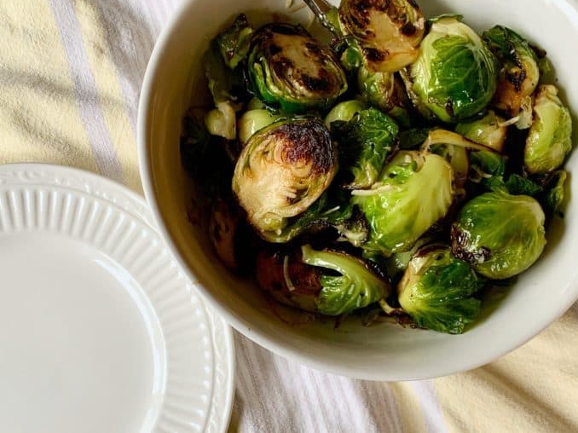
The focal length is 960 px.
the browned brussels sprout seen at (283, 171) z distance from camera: 0.34m.
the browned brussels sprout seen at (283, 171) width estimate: 0.03m.
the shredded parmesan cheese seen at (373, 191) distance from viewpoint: 0.34m.
